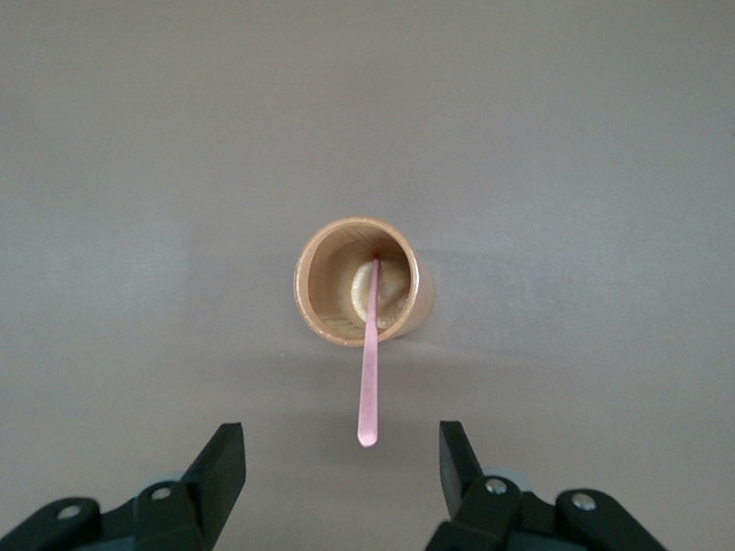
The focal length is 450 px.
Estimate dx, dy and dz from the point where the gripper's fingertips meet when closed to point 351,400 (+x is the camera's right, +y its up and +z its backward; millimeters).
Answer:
(-6, -52, -241)

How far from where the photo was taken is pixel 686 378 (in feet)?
1.157

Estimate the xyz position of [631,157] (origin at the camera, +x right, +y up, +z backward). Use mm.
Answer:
(221, 101, -373)

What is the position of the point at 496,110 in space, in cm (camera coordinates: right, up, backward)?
(11.3, 15.0, -39.8)

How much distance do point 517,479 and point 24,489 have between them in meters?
0.499

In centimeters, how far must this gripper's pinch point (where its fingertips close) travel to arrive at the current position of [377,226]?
15.7

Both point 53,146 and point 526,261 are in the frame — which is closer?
point 526,261

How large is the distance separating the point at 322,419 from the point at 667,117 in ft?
1.305

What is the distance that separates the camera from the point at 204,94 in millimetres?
457

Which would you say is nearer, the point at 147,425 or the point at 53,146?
the point at 147,425

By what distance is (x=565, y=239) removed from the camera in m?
0.379

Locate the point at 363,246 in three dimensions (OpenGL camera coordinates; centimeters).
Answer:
(-0.5, 2.5, -35.2)

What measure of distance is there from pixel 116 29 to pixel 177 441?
447mm

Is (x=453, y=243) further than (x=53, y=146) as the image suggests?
No

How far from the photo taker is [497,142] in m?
0.396

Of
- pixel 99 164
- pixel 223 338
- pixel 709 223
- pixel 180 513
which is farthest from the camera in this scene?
pixel 99 164

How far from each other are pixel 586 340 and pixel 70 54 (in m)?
0.612

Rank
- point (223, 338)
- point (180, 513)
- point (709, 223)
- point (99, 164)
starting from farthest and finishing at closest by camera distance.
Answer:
point (99, 164) > point (223, 338) > point (709, 223) > point (180, 513)

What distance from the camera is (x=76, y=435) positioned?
45.7 cm

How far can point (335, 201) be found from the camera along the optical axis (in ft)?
1.381

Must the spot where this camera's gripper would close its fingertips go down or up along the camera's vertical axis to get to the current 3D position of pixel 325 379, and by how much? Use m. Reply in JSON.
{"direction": "down", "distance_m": 0.035}

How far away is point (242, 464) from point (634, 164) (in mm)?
380

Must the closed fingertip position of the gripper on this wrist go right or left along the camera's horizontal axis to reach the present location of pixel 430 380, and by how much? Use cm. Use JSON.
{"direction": "right", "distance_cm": 6.3}

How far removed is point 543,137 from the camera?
388 millimetres

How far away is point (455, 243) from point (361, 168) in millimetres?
114

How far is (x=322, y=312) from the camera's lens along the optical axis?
1.014ft

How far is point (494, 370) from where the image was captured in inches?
15.03
